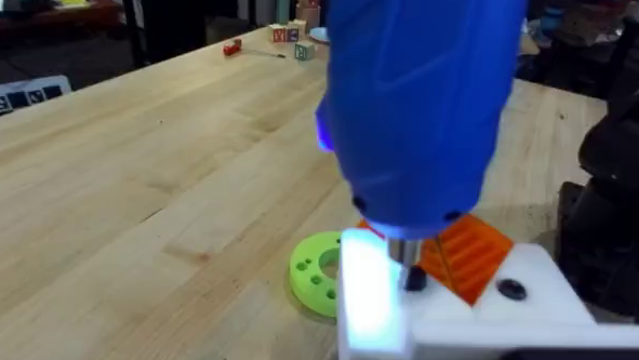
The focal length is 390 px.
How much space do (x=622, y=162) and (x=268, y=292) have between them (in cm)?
33.0

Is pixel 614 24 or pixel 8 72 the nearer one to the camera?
pixel 614 24

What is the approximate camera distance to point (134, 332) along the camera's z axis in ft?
1.000

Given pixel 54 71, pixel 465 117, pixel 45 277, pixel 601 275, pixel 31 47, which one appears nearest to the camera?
pixel 465 117

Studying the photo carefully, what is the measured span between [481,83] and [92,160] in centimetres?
49.4

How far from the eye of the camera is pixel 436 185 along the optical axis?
11.4 centimetres

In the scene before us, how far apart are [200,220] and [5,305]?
16.9 cm

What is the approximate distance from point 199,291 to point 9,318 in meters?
0.141

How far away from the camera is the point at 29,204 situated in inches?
16.10

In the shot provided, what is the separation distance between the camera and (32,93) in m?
1.338

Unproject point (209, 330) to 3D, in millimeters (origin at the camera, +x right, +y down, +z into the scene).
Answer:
(-87, 119, 312)

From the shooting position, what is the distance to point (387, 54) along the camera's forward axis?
10.0 cm

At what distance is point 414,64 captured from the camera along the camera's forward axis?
0.322 ft

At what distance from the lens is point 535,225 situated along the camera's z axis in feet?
1.498

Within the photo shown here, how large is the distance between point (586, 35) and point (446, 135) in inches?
78.58

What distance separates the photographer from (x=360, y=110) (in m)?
0.110

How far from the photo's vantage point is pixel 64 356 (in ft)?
0.937

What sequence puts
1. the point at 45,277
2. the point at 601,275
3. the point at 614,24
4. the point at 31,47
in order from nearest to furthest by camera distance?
the point at 45,277 → the point at 601,275 → the point at 614,24 → the point at 31,47

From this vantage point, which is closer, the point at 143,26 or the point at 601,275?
the point at 601,275

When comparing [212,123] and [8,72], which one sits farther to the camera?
[8,72]

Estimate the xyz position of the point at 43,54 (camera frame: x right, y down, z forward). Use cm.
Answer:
(-206.3, -93.9, 296.8)

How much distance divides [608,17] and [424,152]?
2019mm

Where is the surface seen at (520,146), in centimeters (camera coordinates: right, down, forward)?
(31.1, -5.2, 60.7)
